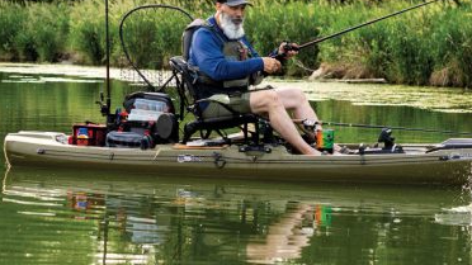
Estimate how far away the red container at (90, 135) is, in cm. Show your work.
Edges: (72, 132), (106, 136)
True size ≈ 27.4 cm
Apparent size = √((106 − 72)² + (136 − 132)²) = 34 px
Focal length ≈ 1340 px
Depth = focal length × true size ÷ apparent size = 1340 × 27.4 ÷ 34 = 1079.9 cm
